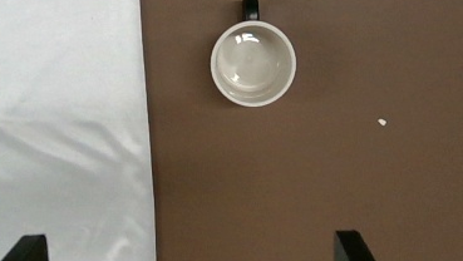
Am I to the right of the handle, meaning I should slide left?
=> no
What's the forward offset of the handle from the fingertips along the tool axis? [cm] Roughly is fine. Say it as you would aloud.
=> forty-three centimetres
